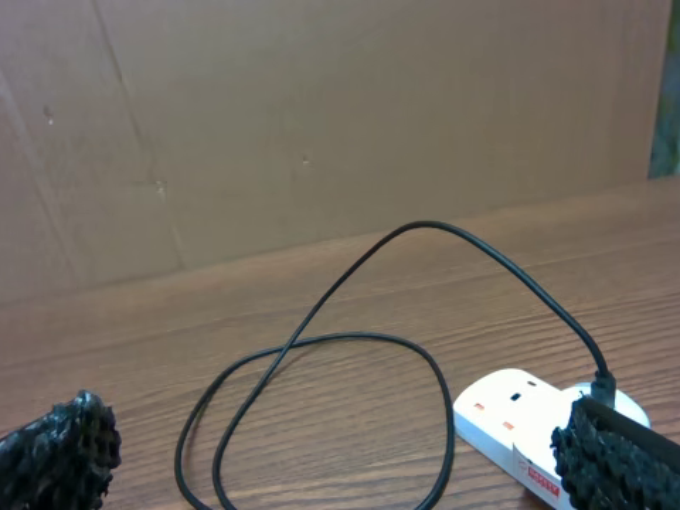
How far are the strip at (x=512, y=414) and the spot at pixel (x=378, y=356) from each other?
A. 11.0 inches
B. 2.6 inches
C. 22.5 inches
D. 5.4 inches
D
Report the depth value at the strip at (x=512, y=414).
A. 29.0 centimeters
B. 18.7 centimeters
A
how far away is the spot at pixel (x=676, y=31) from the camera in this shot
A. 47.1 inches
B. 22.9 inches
B
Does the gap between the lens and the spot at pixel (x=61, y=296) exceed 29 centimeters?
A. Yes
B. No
A
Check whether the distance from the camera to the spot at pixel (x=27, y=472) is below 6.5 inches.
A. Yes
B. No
A
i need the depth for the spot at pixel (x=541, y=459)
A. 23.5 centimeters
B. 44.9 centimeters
A
